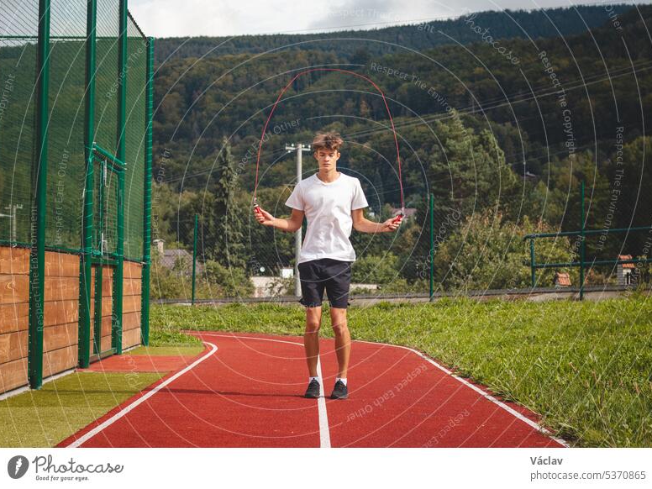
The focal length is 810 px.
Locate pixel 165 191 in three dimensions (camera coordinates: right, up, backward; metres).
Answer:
(-8.68, 2.89, -43.92)

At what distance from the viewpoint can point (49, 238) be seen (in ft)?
30.7

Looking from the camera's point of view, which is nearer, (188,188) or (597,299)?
(597,299)

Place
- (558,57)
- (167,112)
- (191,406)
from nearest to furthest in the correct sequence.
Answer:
(191,406) < (558,57) < (167,112)

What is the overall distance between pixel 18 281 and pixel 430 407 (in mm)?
4284

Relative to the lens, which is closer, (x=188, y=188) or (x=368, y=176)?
(x=368, y=176)

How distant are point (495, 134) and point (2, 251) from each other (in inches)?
1307

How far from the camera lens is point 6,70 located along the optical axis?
8128 millimetres

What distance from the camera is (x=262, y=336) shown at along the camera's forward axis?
18439 mm

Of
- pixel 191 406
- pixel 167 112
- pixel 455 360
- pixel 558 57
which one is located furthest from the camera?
pixel 167 112

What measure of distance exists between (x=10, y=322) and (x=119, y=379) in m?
2.08

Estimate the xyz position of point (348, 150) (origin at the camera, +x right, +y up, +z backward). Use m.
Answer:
(0.94, 3.97, -34.34)

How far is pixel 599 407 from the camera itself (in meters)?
6.66

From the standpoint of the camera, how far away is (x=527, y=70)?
104 feet

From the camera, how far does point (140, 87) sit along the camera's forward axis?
14.7m

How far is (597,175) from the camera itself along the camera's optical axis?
101ft

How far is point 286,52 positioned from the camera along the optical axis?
95.8ft

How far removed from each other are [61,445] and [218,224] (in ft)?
88.8

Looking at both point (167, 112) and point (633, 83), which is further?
point (167, 112)

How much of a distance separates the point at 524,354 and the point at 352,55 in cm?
1991

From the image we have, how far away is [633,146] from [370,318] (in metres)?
21.8

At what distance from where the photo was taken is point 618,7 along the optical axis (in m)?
10.8

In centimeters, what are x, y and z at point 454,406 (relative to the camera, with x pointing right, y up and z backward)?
(122, -154, -769)
